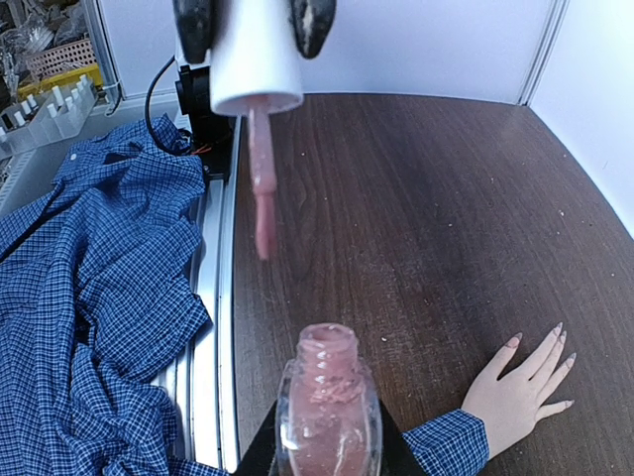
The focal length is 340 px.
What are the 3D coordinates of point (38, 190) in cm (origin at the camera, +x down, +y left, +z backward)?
(-8.0, 50.4, -44.5)

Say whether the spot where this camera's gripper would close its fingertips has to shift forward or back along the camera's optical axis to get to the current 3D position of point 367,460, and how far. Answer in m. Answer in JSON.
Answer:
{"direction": "back", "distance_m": 0.034}

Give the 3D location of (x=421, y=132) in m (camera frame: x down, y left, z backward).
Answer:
(-0.189, -0.182, -0.579)

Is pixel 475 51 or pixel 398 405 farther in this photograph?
pixel 475 51

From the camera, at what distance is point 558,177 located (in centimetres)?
54.0

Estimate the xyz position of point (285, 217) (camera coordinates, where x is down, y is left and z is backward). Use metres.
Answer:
(-0.023, 0.047, -0.433)

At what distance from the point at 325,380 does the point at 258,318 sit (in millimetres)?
297

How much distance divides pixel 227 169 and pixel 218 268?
0.544 ft

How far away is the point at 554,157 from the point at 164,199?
73.1 cm

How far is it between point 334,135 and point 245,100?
528mm

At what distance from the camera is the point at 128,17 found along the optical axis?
0.492 metres

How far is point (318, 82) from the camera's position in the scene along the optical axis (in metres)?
0.680

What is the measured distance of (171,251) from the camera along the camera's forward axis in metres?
0.348

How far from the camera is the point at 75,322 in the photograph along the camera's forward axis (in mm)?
274

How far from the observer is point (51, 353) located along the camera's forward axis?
0.247m

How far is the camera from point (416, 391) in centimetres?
30.3

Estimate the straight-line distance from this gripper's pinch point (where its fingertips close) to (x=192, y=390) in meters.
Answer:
0.255

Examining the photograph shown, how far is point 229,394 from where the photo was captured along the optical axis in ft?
0.959

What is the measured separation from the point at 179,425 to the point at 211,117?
16.20 inches

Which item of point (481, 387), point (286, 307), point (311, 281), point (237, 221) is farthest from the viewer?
point (237, 221)

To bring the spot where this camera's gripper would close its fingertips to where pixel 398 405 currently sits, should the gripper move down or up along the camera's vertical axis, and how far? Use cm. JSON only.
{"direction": "down", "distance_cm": 11.0}

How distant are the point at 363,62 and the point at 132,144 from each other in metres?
0.488

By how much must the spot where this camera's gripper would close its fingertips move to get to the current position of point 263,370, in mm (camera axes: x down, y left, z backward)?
(78, 60, -218)

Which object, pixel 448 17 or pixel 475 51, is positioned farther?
pixel 475 51

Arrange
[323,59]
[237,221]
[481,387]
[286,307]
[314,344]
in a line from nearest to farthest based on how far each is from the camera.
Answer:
[314,344]
[481,387]
[286,307]
[237,221]
[323,59]

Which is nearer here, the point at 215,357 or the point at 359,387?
the point at 359,387

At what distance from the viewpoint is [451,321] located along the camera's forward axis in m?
0.352
